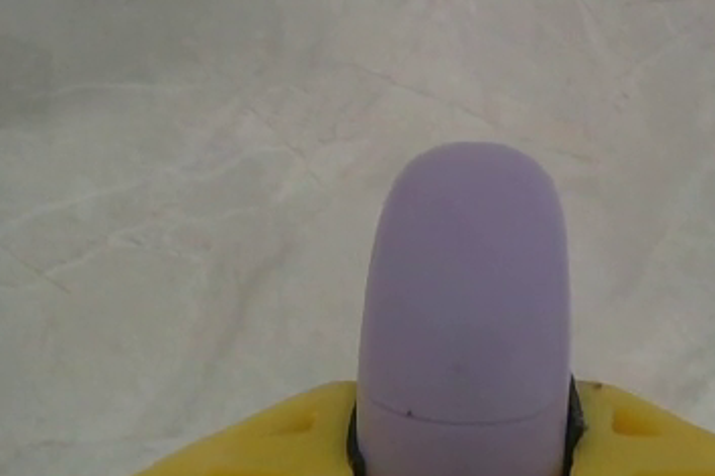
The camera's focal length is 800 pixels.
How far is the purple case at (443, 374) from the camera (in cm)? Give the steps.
Physical size: about 1.9 cm
Opposite edges: (359, 374), (570, 374)
Size in pixels = 570 - 359 = 211 px
Depth = focal length * physical size / size in pixels = 800 * 1.9 / 211 = 7.2 cm
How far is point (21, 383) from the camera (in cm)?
13.0
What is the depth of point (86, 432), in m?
0.136
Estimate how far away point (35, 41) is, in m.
0.130
